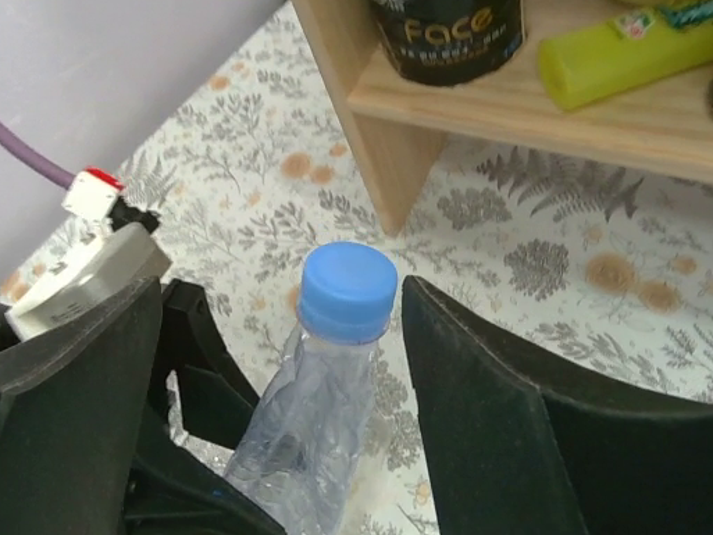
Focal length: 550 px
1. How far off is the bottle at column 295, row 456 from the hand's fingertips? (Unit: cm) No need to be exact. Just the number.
12
